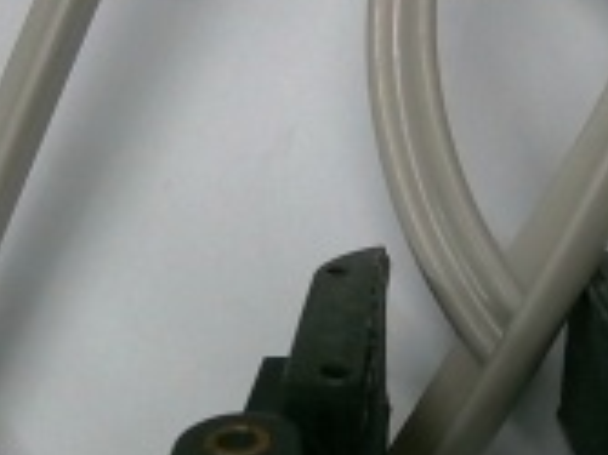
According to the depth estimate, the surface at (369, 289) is 9 cm from the camera.
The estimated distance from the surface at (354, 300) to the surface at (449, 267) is 1 cm.
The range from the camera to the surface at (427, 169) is 9 cm.
